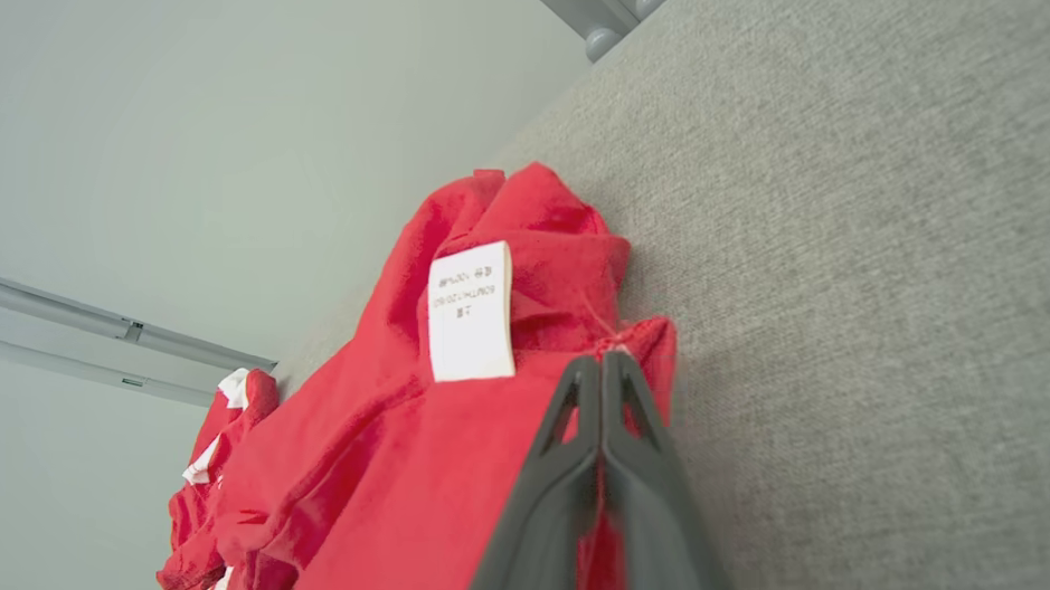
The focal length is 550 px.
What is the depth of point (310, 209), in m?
0.801
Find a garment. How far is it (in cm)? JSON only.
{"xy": [374, 469], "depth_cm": 16.8}
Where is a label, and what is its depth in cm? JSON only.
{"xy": [469, 285], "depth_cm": 13.4}
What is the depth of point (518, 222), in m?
0.176
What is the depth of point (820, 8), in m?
0.164
